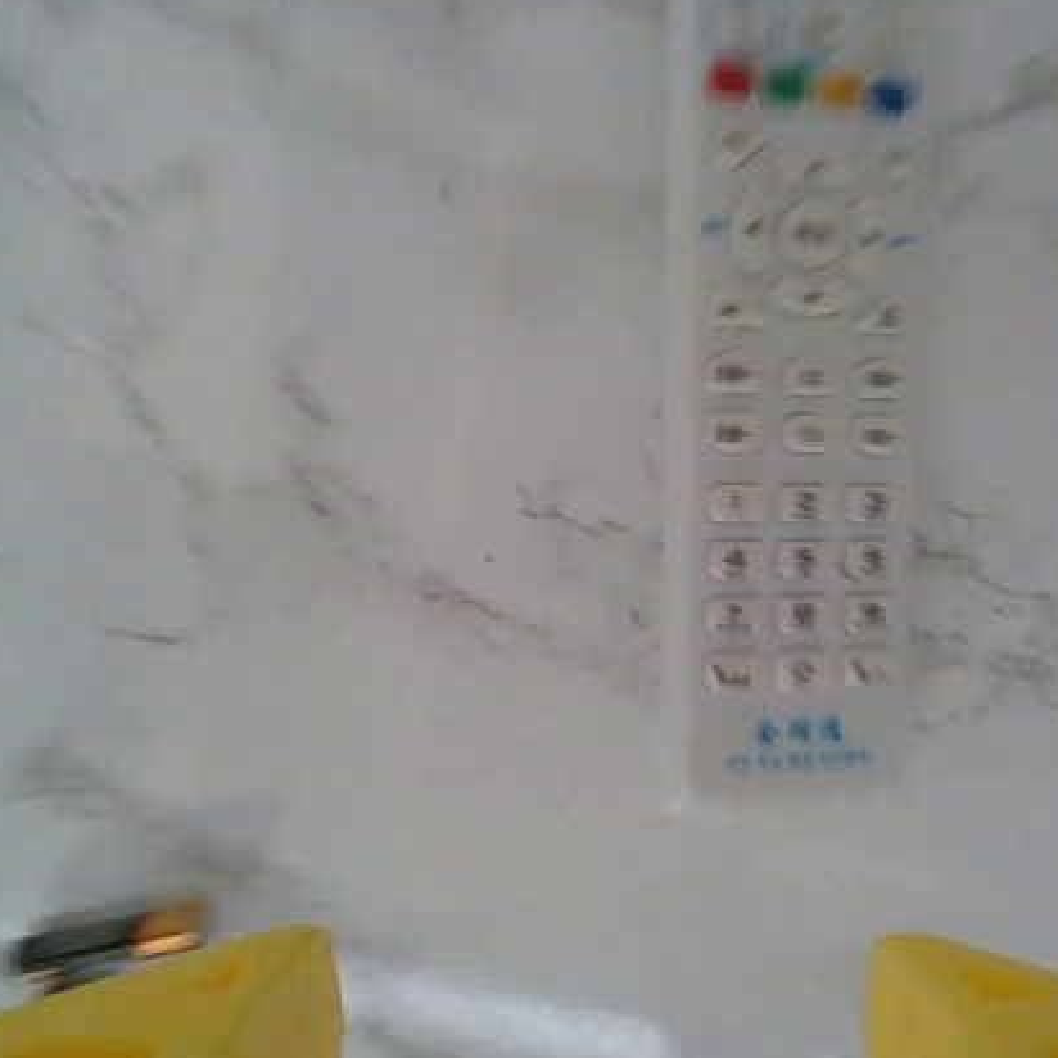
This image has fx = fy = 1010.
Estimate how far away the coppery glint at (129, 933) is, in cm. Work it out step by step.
Actual size ≈ 4.6 cm
Endpoints: (6, 970), (208, 910)
Apparent size = √((208 − 6)² + (970 − 910)²) = 211 px
Depth = focal length × actual size ÷ apparent size = 1010 × 4.6 ÷ 211 = 22.0 cm
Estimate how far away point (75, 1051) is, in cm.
7.1
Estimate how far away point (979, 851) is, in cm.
22.3
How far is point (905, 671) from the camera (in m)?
0.198
